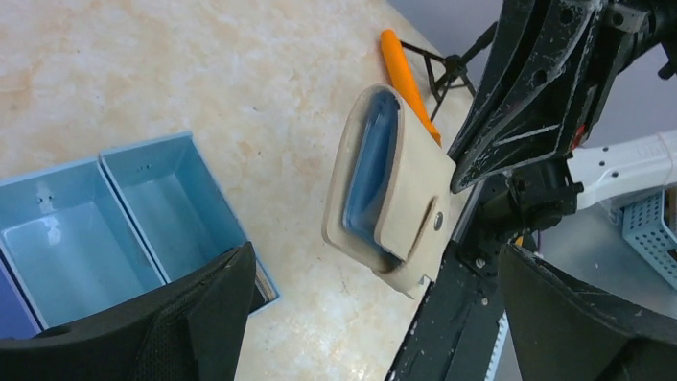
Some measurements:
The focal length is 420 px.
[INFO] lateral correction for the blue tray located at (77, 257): Left 9.8 inches
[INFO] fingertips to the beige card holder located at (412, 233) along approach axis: 1.2 inches
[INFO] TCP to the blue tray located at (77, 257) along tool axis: 4.0 inches
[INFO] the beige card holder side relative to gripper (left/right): Right
